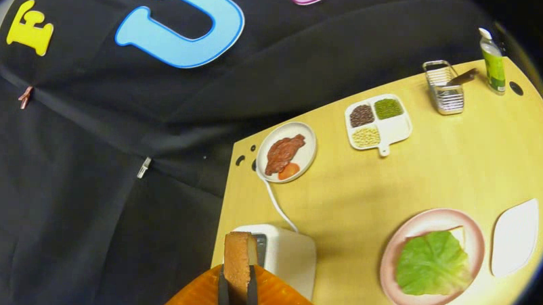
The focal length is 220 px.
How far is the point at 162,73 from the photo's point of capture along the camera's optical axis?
59.1 cm

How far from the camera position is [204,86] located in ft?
2.127

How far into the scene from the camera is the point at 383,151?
0.444 metres

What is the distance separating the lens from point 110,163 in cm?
77.4

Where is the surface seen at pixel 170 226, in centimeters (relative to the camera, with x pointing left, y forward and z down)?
(44.1, 84.9, 36.9)

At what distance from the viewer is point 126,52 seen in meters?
0.502

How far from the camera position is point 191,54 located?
0.537 metres

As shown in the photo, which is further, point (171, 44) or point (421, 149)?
point (171, 44)

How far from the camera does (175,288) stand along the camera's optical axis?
27.91 inches

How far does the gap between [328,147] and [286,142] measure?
13.0 cm

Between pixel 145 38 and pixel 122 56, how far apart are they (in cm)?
11.4

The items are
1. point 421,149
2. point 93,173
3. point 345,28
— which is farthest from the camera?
point 93,173

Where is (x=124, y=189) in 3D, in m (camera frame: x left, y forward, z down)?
(0.616, 0.774, 0.164)

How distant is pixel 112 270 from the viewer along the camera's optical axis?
0.565 meters

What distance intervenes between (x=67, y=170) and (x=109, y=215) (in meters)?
0.287

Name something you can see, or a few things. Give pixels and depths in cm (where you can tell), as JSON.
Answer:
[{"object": "white toaster", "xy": [286, 255], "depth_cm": 32.5}, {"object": "green bottle", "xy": [494, 63]}, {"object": "pink plate", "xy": [472, 239]}, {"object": "white cord", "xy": [274, 201]}, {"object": "small wire basket", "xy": [443, 91]}]

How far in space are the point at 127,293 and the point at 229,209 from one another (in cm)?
59.5

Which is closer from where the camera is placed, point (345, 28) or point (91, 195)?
point (345, 28)
